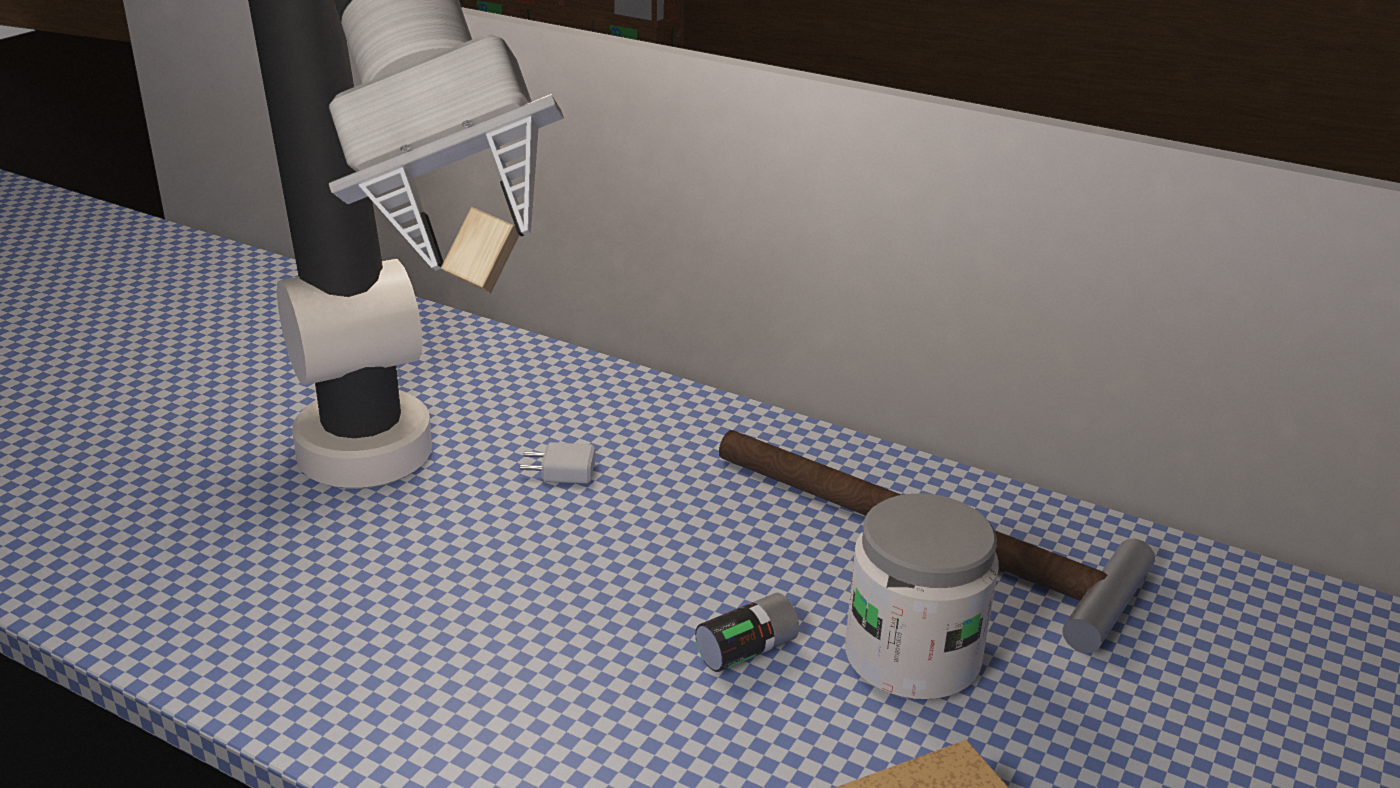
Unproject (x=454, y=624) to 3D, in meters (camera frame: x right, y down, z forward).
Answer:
(-0.166, 0.156, 0.898)

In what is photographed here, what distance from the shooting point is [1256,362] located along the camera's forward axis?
3.819 ft

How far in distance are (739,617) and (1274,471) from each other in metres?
0.601

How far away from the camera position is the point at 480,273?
0.667m

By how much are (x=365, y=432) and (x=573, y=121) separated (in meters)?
0.520

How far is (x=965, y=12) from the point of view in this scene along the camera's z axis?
13.447 feet

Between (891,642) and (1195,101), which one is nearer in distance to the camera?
(891,642)

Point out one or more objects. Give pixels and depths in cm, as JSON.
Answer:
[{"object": "hammer", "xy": [1013, 553], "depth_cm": 94.6}, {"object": "jar", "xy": [921, 595], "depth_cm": 80.1}]

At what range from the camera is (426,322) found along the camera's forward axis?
4.180 ft

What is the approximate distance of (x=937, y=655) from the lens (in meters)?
0.822

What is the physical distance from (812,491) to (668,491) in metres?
0.112

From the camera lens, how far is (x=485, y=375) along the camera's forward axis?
1189mm

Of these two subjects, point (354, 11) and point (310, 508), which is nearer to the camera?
point (354, 11)

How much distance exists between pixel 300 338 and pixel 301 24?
0.220 meters

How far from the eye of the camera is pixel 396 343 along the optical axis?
0.997 m

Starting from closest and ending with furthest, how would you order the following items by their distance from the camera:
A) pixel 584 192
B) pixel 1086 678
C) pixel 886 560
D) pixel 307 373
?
pixel 886 560, pixel 1086 678, pixel 307 373, pixel 584 192

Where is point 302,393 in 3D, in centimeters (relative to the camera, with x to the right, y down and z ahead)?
(-34.5, 0.0, 115.4)

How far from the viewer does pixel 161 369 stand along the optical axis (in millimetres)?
1184
